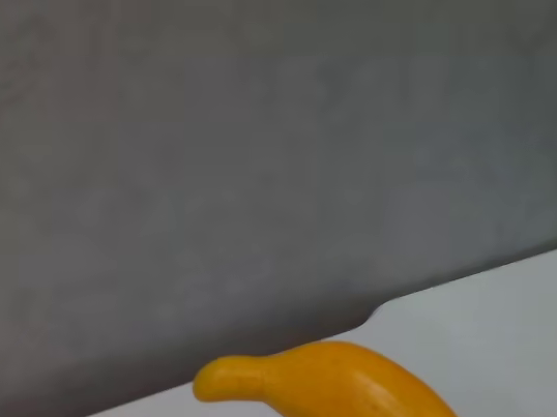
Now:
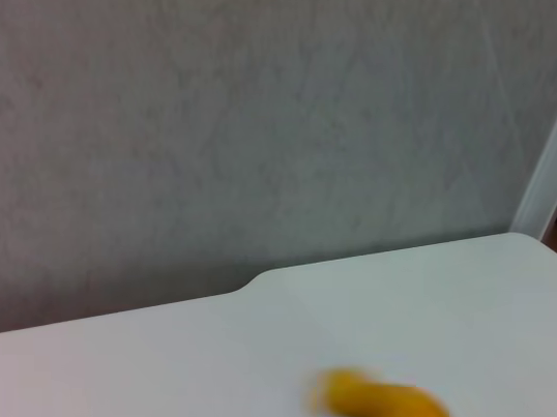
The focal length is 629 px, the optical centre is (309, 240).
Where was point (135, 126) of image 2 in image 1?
[253, 192]
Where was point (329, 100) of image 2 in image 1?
[428, 133]
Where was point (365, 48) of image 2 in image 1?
[458, 77]
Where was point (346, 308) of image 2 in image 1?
[471, 331]
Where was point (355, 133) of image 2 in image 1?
[457, 159]
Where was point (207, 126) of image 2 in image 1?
[316, 179]
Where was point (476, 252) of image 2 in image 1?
out of view
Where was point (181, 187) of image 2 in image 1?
[299, 238]
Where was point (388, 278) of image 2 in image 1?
[510, 294]
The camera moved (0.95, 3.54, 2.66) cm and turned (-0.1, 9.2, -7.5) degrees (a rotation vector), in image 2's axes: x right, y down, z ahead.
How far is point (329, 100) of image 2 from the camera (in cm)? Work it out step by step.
In image 1: (428, 133)
Lens distortion: small
Without the rotation = (428, 133) rotated by (0.1, -9.2, 7.5) degrees = (339, 144)
Parallax in y = 144 - 100 = 44 px
Pixels from centre = 144 - 240 = -96 px
Depth = (focal length × move down - pixels from centre × move ahead) / parallax = (629 × 3.54 - (-96) × 2.66) / 44 = (2226.66 - (-255.36)) / 44 = 2482.02 / 44 = 56.4 cm
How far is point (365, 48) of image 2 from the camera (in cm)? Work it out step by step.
In image 1: (458, 77)
Lens distortion: small
Without the rotation = (458, 77) rotated by (0.1, -9.2, 7.5) degrees = (374, 94)
Parallax in y = 94 - 48 = 46 px
Pixels from centre = 94 - 240 = -146 px
Depth = (focal length × move down - pixels from centre × move ahead) / parallax = (629 × 3.54 - (-146) × 2.66) / 46 = (2226.66 - (-388.36)) / 46 = 2615.02 / 46 = 56.8 cm
